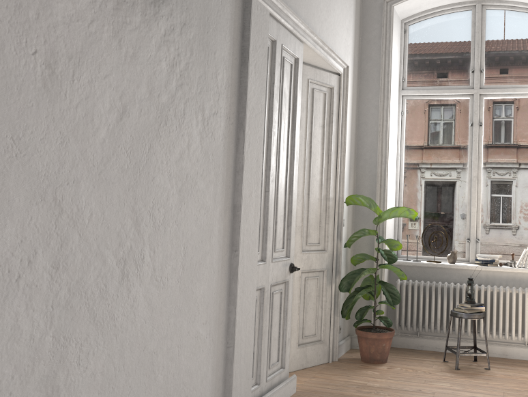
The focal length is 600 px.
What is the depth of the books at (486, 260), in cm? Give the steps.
Edge pixels: (475, 260), (497, 261)
True size ≈ 24.4 cm
Size in the image = sqrt((497 - 475)^2 + (261 - 260)^2) = 22 px
Distance from the camera = focal length * true size / size in the image = 600 * 24.4 / 22 = 665.5 cm
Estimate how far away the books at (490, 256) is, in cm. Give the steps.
Edge pixels: (475, 255), (501, 257)
True size ≈ 28.1 cm
Size in the image = sqrt((501 - 475)^2 + (257 - 255)^2) = 26 px
Distance from the camera = focal length * true size / size in the image = 600 * 28.1 / 26 = 648.5 cm
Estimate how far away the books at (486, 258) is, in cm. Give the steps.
Edge pixels: (476, 257), (498, 258)
True size ≈ 24.1 cm
Size in the image = sqrt((498 - 476)^2 + (258 - 257)^2) = 22 px
Distance from the camera = focal length * true size / size in the image = 600 * 24.1 / 22 = 657.3 cm
